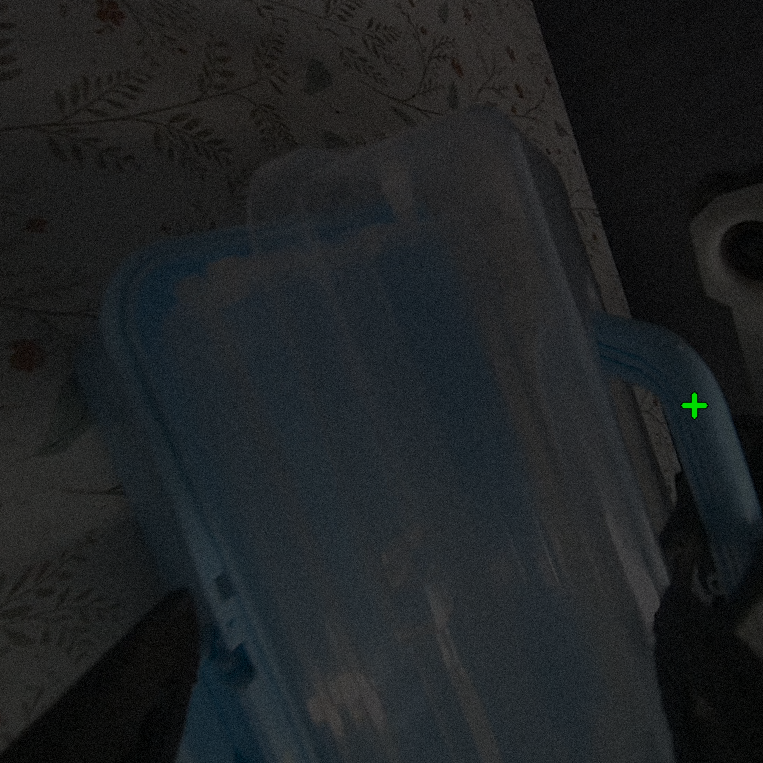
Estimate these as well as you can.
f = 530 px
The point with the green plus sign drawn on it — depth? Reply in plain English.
Its depth is about 0.132 m.
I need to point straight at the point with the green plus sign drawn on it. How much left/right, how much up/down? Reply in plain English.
Slide 0.069 m to the right and 0.010 m up.
